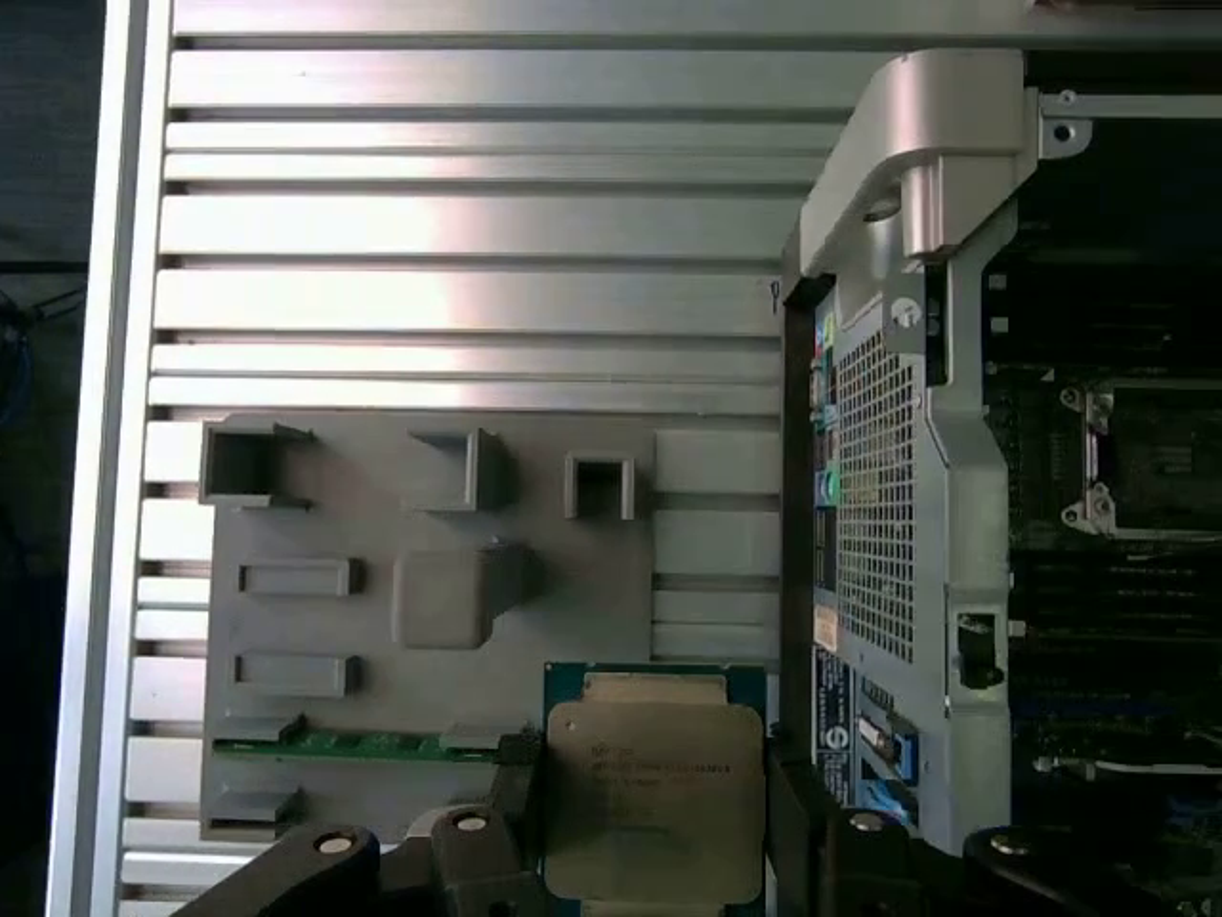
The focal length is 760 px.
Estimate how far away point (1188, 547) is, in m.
0.345
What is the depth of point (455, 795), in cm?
36.3
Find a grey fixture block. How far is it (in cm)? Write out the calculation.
Location: (270, 673)
Opposite edges: (233, 673), (355, 677)
Span in the image = √((355 - 233)² + (677 - 673)²) = 122 px
Actual span ≈ 6.0 cm
Distance from the camera = focal length · actual span / span in the image = 760 · 6.0 / 122 = 37.4 cm
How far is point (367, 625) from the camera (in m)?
0.370
